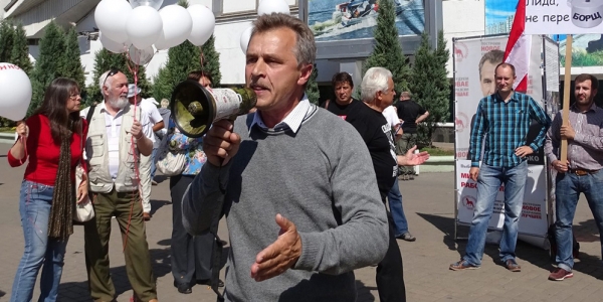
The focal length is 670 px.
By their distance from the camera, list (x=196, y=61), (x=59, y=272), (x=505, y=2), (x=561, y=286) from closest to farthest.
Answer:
(x=59, y=272) → (x=561, y=286) → (x=505, y=2) → (x=196, y=61)

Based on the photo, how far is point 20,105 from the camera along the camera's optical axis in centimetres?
491

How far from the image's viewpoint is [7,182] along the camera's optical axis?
14.2m

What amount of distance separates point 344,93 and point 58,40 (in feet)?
79.9

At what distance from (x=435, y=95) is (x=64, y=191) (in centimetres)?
1536

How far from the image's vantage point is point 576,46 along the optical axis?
773 inches

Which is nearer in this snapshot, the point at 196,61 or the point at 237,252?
the point at 237,252

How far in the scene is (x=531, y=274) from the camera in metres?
6.94

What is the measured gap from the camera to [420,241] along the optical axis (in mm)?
8531

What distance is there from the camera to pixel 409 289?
642cm

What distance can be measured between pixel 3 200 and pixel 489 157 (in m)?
8.78

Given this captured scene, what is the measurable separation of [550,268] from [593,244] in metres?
1.39

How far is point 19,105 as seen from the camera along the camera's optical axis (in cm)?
490

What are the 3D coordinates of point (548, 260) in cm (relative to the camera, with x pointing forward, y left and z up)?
(751, -278, -123)

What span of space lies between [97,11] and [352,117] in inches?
111

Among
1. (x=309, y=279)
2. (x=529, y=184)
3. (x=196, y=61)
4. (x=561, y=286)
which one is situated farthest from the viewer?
(x=196, y=61)

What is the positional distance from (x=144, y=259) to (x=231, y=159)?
3.53m

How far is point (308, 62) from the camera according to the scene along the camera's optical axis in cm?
252

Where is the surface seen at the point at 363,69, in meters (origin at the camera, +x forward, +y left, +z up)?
(20.50, -1.90, 2.49)

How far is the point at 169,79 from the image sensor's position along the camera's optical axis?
79.8 feet

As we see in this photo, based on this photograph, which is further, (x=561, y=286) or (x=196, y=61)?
(x=196, y=61)

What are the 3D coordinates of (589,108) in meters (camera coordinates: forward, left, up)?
(6.75, -2.91, 0.43)

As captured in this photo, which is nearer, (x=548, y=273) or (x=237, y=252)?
(x=237, y=252)
